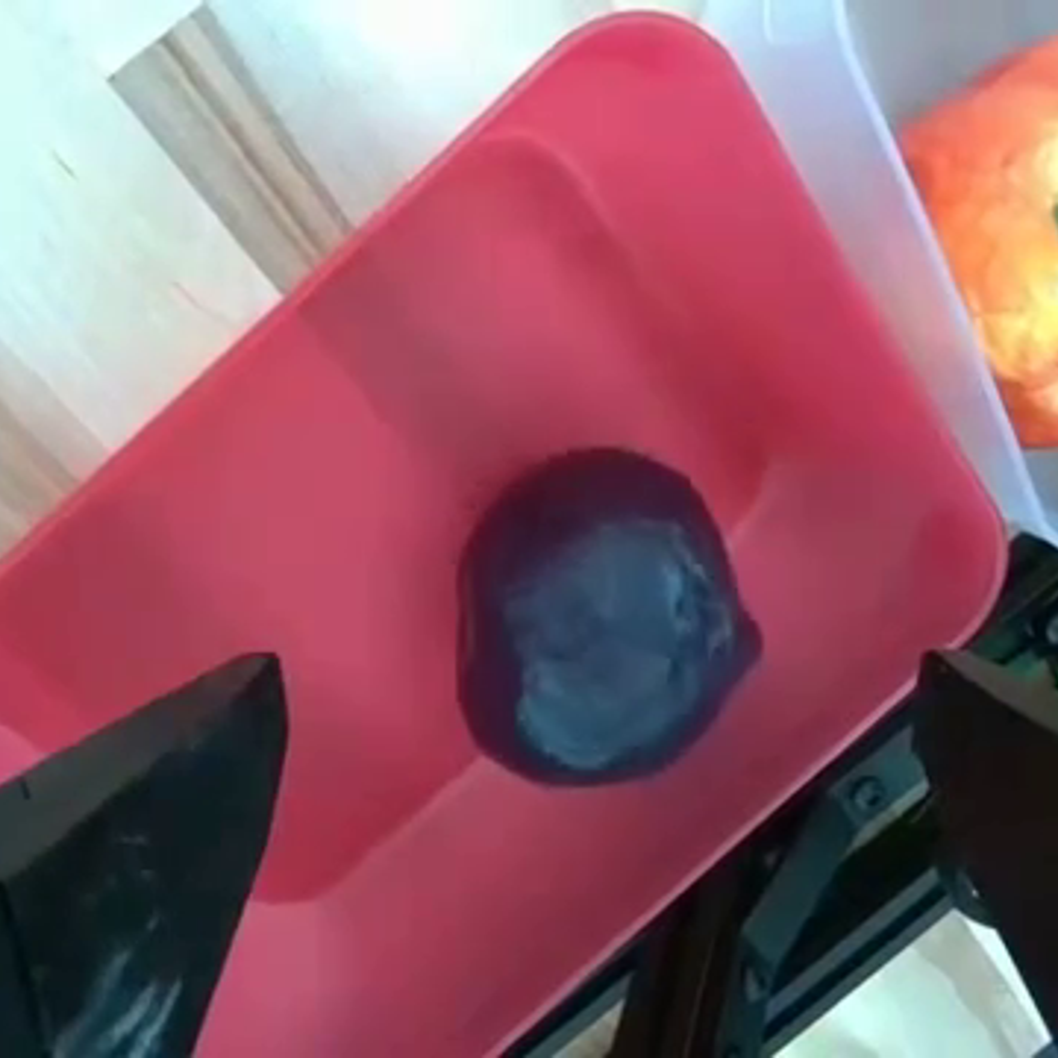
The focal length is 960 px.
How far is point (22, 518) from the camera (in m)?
0.189
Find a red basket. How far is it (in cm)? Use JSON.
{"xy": [298, 442], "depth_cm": 19.7}
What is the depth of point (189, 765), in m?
0.081
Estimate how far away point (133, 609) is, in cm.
19.9
